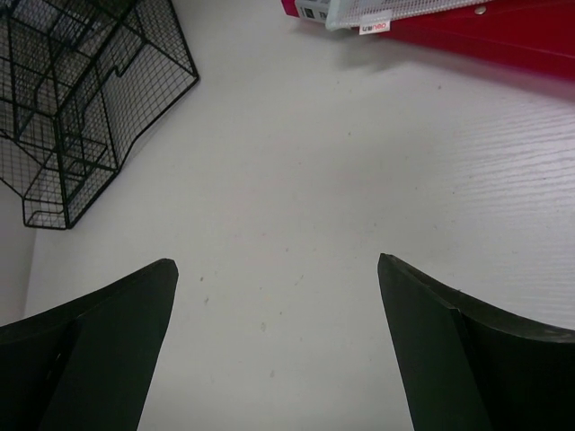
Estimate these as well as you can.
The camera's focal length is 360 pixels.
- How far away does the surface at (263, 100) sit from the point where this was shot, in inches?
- Roughly 16.3 in from the viewpoint.
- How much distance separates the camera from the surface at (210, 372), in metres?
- 0.396 m.
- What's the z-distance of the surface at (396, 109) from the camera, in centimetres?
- I'd say 31.7 cm.
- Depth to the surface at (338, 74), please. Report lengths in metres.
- Roughly 0.359 m.
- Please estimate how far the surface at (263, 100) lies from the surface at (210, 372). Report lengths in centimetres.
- That's roughly 31.7 cm.
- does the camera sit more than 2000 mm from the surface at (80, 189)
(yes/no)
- No.
